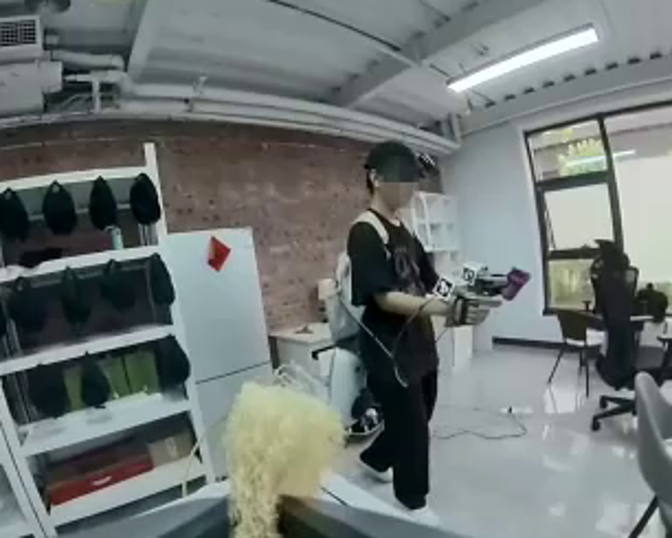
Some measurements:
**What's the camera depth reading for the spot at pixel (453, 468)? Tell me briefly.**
About 173 cm from the camera.

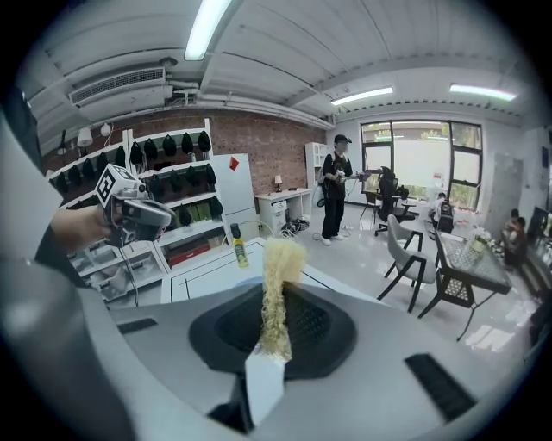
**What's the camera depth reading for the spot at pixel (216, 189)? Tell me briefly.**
About 163 cm from the camera.

